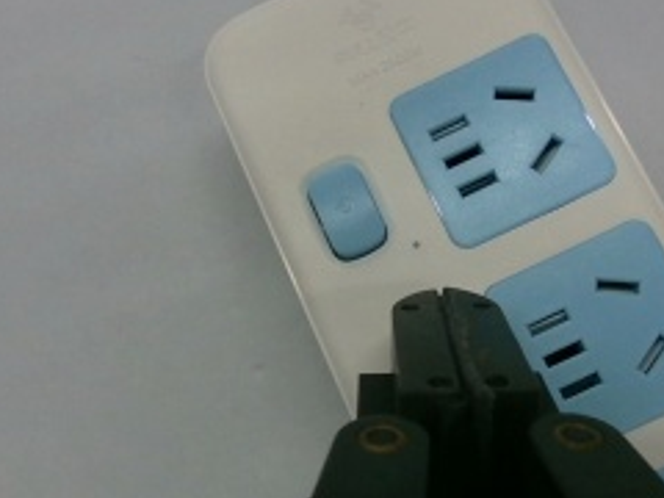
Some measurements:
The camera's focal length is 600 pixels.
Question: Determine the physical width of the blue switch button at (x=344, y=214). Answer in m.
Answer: 0.012 metres

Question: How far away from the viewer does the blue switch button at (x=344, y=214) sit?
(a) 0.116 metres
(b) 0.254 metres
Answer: a

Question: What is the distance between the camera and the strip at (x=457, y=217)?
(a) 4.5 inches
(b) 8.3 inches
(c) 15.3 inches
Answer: a

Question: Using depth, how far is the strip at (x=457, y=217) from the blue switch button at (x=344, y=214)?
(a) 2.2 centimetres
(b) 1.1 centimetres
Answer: a

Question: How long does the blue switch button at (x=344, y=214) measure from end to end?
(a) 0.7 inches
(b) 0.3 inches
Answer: a

